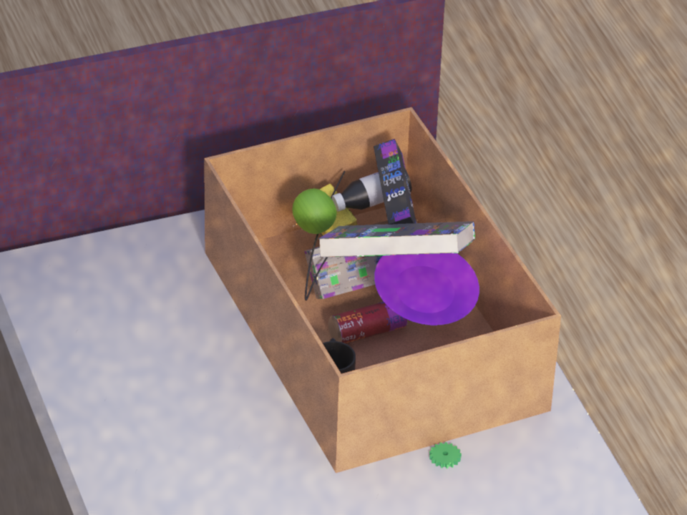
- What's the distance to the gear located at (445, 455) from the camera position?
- about 4.74 metres
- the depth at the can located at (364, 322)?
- about 4.91 metres
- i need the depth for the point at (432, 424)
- about 4.72 metres
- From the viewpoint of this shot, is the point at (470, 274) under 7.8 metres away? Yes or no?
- yes
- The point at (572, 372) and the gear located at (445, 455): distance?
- about 1.11 metres
